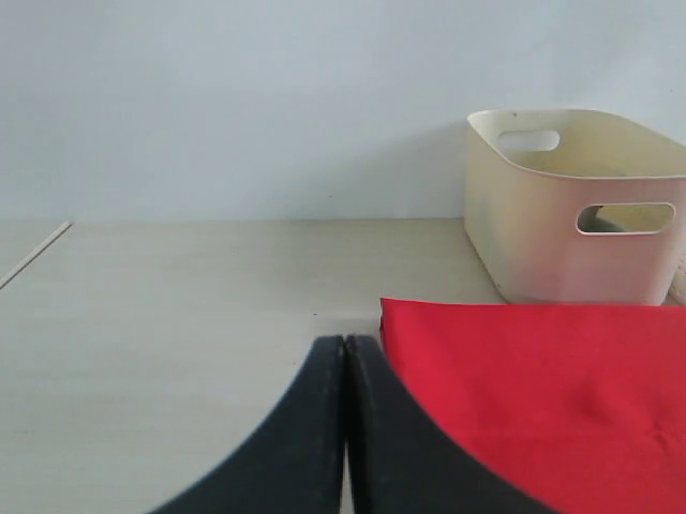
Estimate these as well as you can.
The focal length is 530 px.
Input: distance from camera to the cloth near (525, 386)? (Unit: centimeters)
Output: It's roughly 39.9 centimetres from the lens.
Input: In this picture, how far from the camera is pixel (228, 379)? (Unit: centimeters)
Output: Maybe 42.5 centimetres.
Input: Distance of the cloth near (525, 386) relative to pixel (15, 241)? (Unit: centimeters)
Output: I get 60.3 centimetres.
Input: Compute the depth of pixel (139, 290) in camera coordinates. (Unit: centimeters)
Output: Pixel (139, 290) sits about 54.5 centimetres away.
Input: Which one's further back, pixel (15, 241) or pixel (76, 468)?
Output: It's pixel (15, 241).
